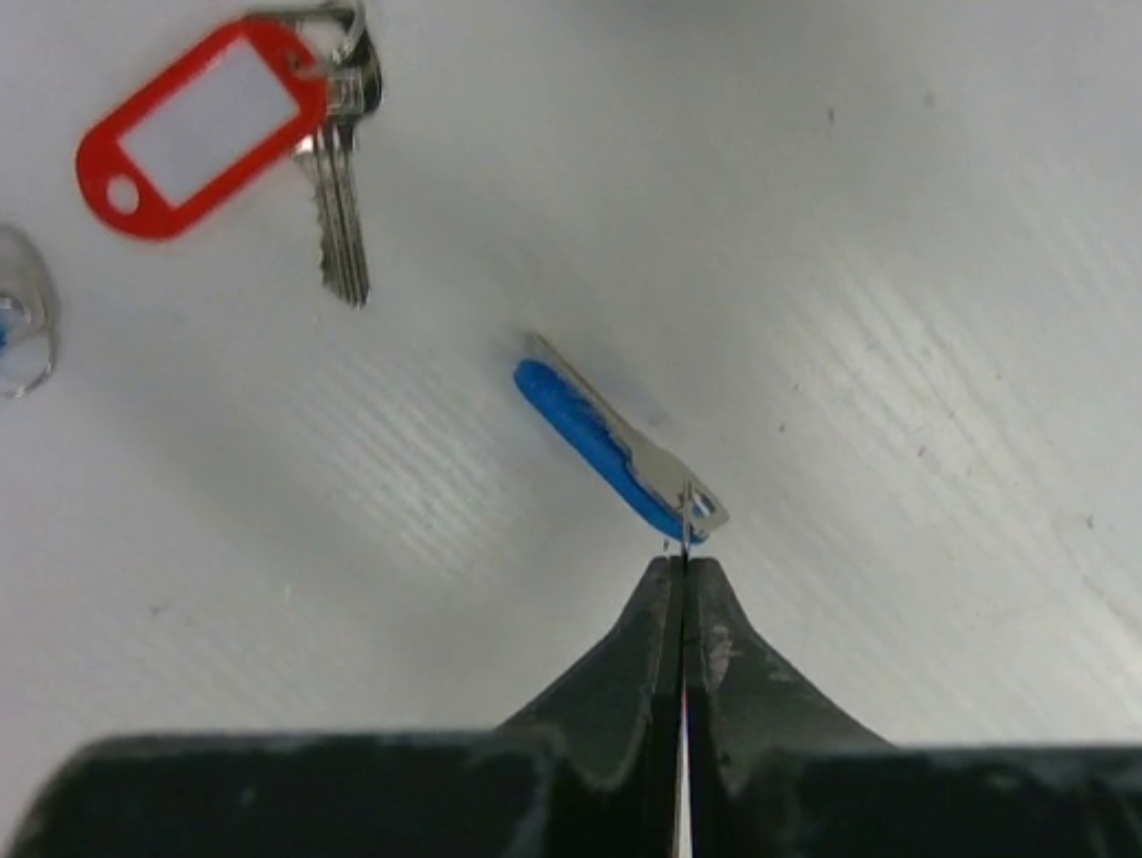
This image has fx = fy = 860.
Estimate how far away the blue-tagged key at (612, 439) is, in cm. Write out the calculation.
Actual size ~ 5.3 cm
Opposite edges: (527, 354), (708, 535)
Size in pixels = sqrt((708 - 527)**2 + (535 - 354)**2) = 256 px
Distance = focal length * actual size / size in pixels = 860 * 5.3 / 256 = 17.8 cm
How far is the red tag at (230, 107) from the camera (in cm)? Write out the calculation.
Actual size ~ 4.9 cm
Opposite edges: (93, 212), (307, 49)
Size in pixels = sqrt((307 - 93)**2 + (212 - 49)**2) = 269 px
Distance = focal length * actual size / size in pixels = 860 * 4.9 / 269 = 15.7 cm
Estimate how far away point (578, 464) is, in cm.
17.5
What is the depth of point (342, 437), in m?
0.168
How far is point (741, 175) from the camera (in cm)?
16.8
